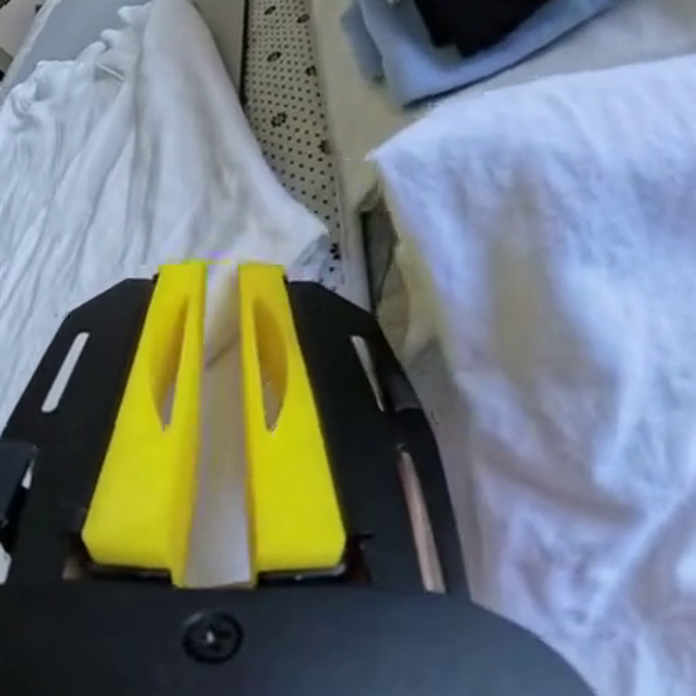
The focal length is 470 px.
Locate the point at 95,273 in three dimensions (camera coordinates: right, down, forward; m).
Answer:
(-0.181, -0.052, 0.307)

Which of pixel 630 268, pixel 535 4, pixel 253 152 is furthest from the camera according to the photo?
pixel 253 152

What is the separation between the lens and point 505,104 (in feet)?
0.34

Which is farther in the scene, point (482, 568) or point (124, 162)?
point (124, 162)

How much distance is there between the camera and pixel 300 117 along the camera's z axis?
12.09 inches

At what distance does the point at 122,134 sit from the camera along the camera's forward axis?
0.36 metres

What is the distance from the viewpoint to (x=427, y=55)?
0.18 m

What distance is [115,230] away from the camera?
31.6 cm

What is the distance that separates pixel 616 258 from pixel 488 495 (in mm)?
70

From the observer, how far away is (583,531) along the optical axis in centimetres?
11.9

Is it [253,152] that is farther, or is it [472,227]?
[253,152]

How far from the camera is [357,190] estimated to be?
0.23 m

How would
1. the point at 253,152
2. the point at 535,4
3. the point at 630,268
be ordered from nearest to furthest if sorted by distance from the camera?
the point at 630,268
the point at 535,4
the point at 253,152

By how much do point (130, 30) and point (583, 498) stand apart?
618 mm

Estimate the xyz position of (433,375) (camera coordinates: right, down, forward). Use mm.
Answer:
(27, 9, 152)

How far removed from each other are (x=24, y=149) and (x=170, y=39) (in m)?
0.30

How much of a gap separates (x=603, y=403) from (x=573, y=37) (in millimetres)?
139

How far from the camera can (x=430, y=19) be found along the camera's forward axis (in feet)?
0.56

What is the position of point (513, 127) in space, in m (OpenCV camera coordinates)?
(0.040, -0.048, 0.100)

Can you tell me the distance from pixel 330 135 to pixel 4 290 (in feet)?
1.08

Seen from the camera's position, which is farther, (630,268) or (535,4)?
(535,4)

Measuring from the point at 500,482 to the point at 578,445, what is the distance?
0.03 metres

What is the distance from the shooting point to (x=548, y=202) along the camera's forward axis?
99 mm
